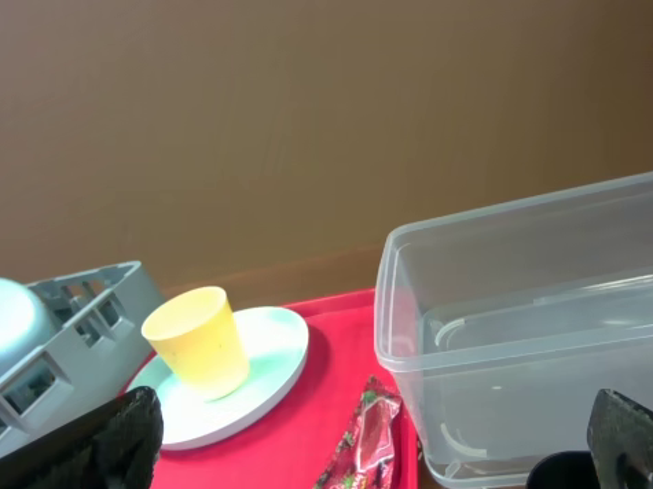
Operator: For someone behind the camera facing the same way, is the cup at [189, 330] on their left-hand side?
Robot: Yes
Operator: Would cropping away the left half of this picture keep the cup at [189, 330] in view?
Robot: No
